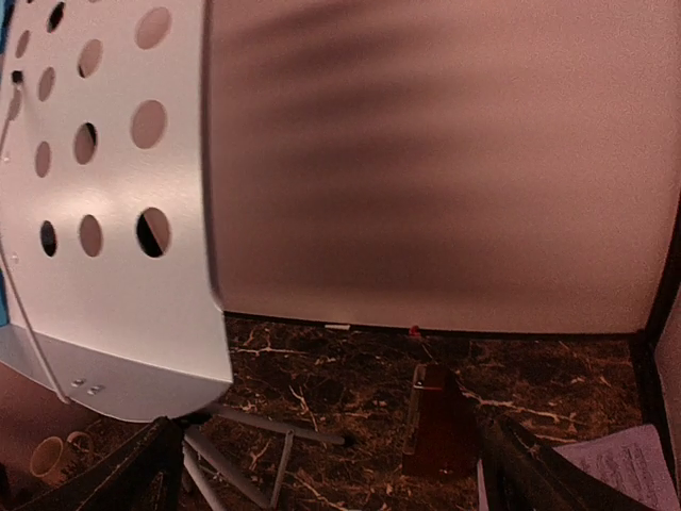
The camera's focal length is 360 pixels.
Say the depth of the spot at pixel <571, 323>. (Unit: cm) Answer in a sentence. Looking through the camera, the spot at pixel <571, 323> is about 58.2 centimetres away.
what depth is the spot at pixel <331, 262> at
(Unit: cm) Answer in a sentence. The spot at pixel <331, 262> sits 73.0 centimetres from the camera.
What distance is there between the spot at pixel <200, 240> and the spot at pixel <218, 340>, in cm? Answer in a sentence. In the real scene, the spot at pixel <200, 240> and the spot at pixel <218, 340> are separated by 3.9 centimetres, point to point.
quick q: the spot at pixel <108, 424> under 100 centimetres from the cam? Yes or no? yes
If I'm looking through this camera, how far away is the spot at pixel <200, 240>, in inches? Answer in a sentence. In camera coordinates, the spot at pixel <200, 240> has a depth of 4.9 inches.
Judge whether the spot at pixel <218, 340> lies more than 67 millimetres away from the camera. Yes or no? yes
